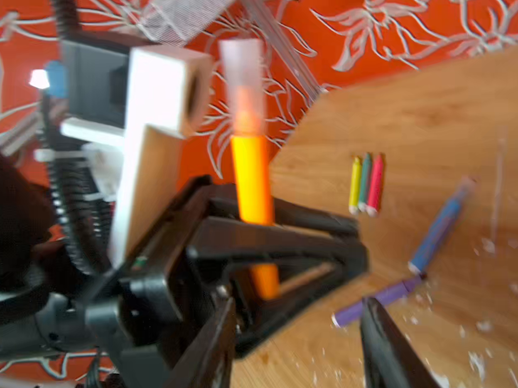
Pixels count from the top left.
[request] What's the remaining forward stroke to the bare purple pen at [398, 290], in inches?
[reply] The along-axis distance from the fingertips to the bare purple pen at [398, 290] works out to 6.1 inches.
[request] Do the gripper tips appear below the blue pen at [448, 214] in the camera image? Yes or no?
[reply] Yes.
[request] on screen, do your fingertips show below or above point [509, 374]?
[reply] The fingertips appear above point [509, 374] in the picture.
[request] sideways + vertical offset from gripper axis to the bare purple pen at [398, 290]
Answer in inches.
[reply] The alignment correction needed for the bare purple pen at [398, 290] in the end effector's frame is 4.6 inches right and 7.4 inches down.
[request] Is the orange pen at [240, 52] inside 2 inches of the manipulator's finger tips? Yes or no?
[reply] no
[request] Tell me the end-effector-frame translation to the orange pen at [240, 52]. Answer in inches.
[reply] The TCP reaches the orange pen at [240, 52] after a tool-frame translation of 0.8 inches left, 2.9 inches up and 1.8 inches forward.
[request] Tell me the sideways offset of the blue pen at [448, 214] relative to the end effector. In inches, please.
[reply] Relative to the jaws, the side-to-side position of the blue pen at [448, 214] is 7.2 inches right.
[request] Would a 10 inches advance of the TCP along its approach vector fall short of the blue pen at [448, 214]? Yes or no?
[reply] no
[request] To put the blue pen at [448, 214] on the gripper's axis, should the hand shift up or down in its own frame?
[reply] In the tool frame, the vertical direction toward the blue pen at [448, 214] is down.
